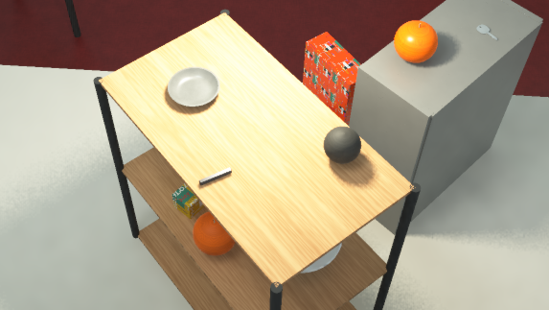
Which is further into the scene, pixel 238,266 or the ball at 342,145? Tell me briefly.
Probably pixel 238,266.

Give me the depth of the bowl at 194,86. A rough figure will do. Tell me briefly.
Around 4 ft.

Determine the distance from the bowl at 194,86 to pixel 443,14. A rough figure will do. Tell me briefly.
Somewhere around 2 ft.

As seen in the photo, which lies farther from the camera: pixel 273,178 or the box at 331,74? Answer in a sentence.
The box at 331,74 is farther.

What's the distance to pixel 415,189 from the camera position? A rough figure will do. Answer in a sentence.
I'd estimate 4 ft.

